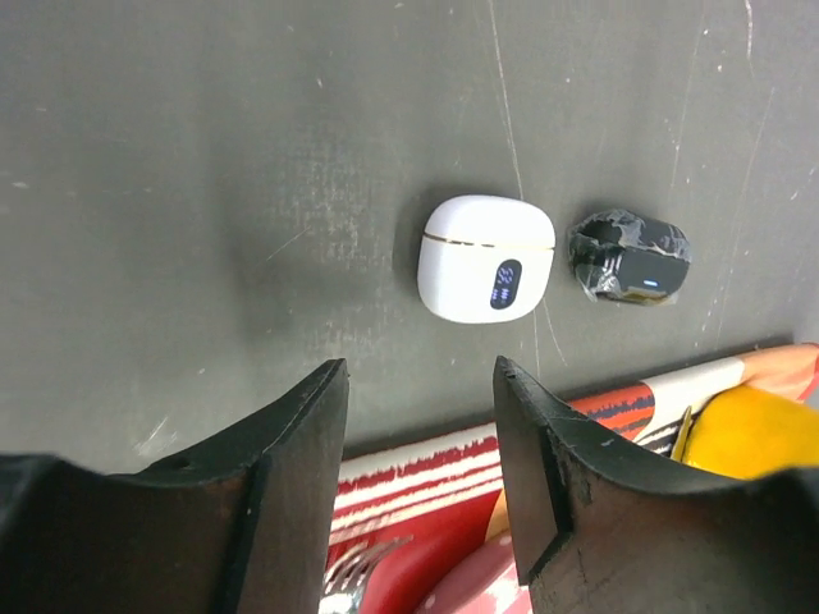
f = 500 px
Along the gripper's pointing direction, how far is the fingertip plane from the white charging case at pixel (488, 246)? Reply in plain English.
Moving straight along its axis, the tool tip reaches the level of the white charging case at pixel (488, 246) after 41 mm.
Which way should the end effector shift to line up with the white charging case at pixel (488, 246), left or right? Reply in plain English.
To grasp the white charging case at pixel (488, 246), the jaws have to slide right.
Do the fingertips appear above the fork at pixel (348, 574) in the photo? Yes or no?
Yes.
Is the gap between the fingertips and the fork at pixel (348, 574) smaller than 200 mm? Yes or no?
Yes
